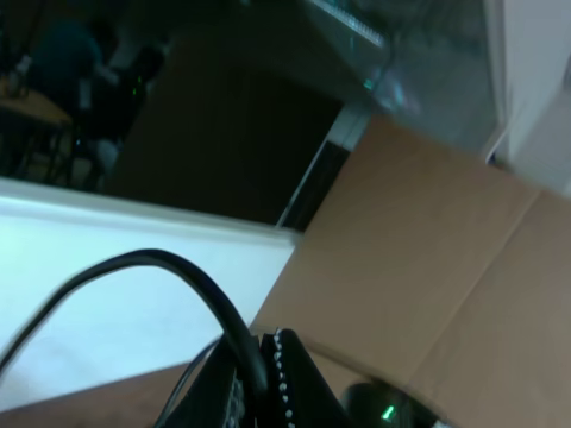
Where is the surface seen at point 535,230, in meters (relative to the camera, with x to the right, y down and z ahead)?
(0.499, 0.032, 0.803)

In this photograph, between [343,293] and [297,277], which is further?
[297,277]

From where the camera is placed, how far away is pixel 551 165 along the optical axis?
2.825 m

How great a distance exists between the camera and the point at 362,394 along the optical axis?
30.4 centimetres

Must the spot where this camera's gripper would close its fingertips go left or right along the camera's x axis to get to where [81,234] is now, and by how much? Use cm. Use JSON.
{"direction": "left", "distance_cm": 28.7}

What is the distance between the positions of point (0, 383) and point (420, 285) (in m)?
0.820

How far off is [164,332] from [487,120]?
2.165 meters

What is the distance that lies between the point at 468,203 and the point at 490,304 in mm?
216

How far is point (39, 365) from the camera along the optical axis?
60.2 cm

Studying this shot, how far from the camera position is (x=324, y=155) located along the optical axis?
107.9 cm

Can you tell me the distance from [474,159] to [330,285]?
1.461 feet

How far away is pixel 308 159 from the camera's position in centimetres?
110.6

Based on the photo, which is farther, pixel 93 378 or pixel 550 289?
pixel 550 289

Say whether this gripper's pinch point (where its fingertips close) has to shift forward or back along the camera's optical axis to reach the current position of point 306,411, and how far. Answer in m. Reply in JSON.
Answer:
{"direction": "back", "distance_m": 0.036}

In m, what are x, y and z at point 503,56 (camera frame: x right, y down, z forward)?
(0.856, -0.621, 1.572)

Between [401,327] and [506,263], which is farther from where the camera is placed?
[401,327]

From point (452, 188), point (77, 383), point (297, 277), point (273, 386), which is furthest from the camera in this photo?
point (297, 277)

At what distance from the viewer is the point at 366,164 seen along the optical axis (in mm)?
989

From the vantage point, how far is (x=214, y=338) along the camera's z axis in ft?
3.282

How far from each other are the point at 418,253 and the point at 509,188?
230 mm

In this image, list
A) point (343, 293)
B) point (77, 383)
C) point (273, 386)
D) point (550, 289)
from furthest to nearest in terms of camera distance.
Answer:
point (343, 293)
point (550, 289)
point (77, 383)
point (273, 386)

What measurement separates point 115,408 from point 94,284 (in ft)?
0.922

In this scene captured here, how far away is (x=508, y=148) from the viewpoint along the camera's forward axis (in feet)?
8.793

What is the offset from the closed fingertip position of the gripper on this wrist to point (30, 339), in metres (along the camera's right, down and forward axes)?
(-0.383, 0.158, 0.466)

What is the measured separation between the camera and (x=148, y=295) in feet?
2.351

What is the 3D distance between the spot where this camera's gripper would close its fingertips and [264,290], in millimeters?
998

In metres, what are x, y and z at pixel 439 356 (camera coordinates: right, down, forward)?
(0.334, 0.310, 0.862)
